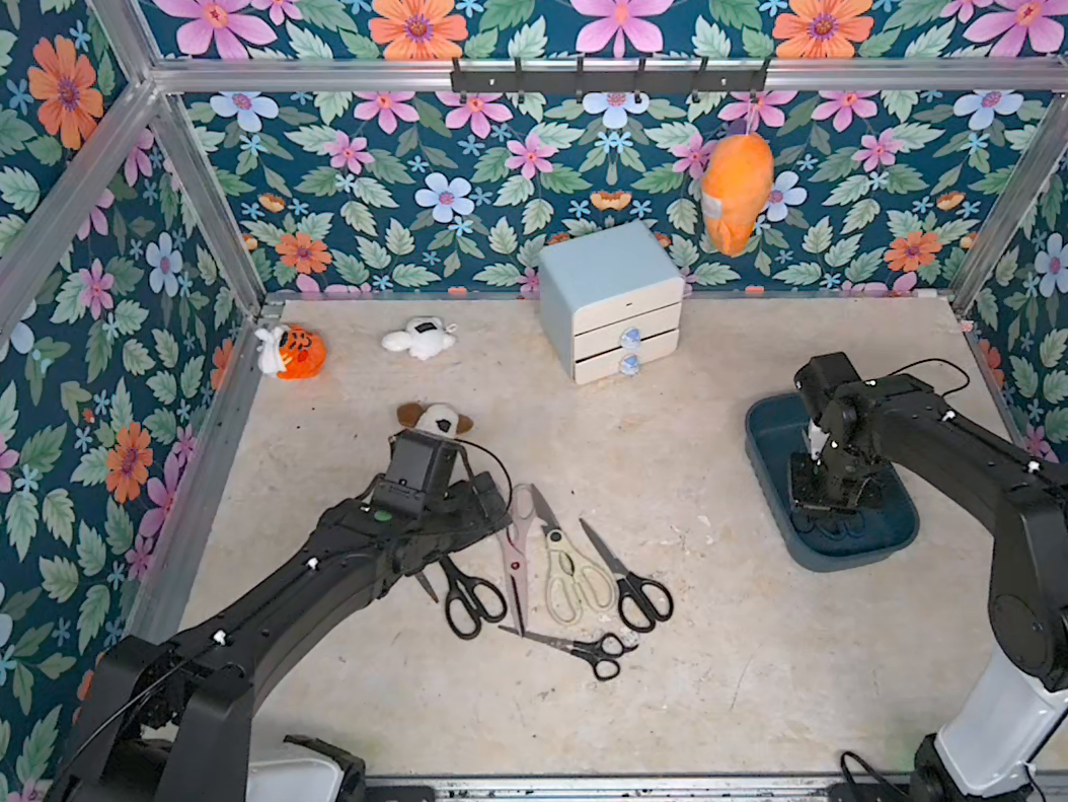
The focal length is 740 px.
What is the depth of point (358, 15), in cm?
90.6
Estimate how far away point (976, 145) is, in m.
1.058
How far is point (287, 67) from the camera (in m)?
0.957
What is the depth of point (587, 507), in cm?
98.5
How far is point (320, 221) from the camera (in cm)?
115.1
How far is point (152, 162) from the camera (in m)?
1.000
